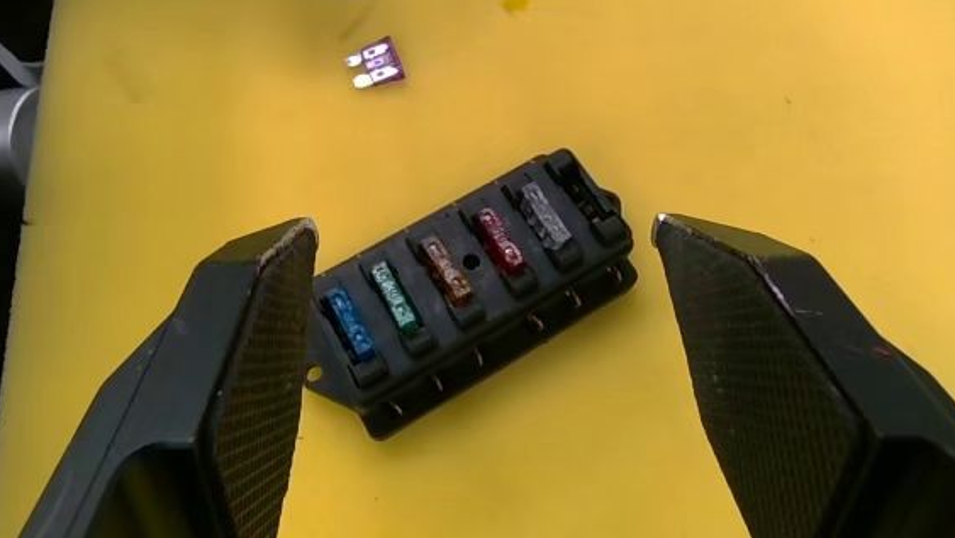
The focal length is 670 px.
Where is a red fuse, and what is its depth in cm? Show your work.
Position in the image: (506, 253)
Endpoints: (478, 211), (519, 274)
Size in the image = sqrt((519 - 478)**2 + (274 - 211)**2) = 75 px
Real size ~ 2.1 cm
Depth = focal length * real size / size in the image = 670 * 2.1 / 75 = 18.8 cm
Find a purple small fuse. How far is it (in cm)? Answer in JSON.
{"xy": [382, 67], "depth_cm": 24.0}
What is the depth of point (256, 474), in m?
0.071
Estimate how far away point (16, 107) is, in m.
0.375
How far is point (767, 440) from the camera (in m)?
0.073
